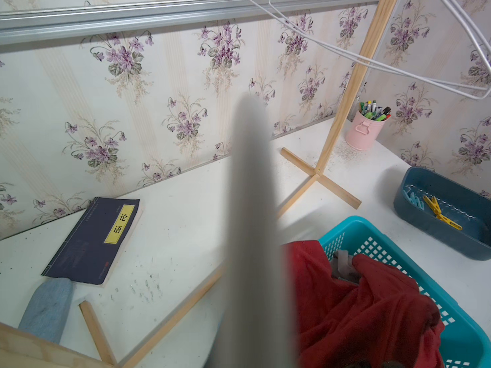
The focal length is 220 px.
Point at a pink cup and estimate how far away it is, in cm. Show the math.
Position in the image: (363, 133)
Edge pixels: (352, 123), (376, 137)
Span in the image = sqrt((376 - 352)^2 + (137 - 123)^2) = 28 px
Real span: about 8.8 cm
Distance from the camera = focal length * real span / span in the image = 220 * 8.8 / 28 = 69.1 cm
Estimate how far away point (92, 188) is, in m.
0.545
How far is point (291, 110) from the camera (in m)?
0.794
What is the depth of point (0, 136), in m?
0.393
